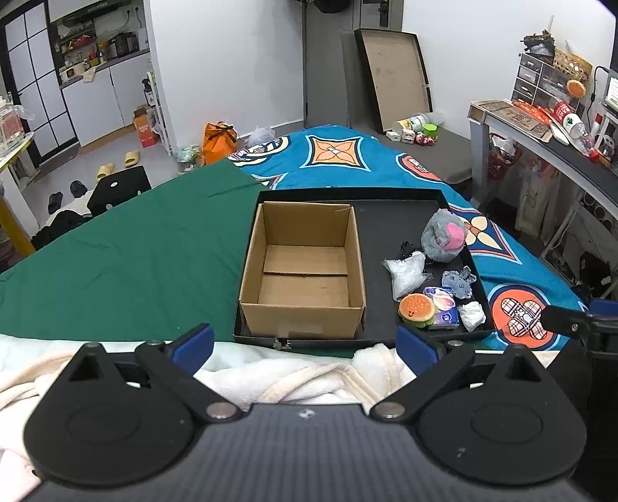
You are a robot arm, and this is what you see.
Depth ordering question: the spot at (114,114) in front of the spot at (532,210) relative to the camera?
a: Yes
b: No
b
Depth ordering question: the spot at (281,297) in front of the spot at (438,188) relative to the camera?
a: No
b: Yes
b
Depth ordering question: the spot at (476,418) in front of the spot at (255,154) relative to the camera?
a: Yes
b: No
a
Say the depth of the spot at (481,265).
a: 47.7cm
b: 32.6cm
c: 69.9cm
a
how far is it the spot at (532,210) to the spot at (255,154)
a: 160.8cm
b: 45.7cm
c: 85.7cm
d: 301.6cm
c
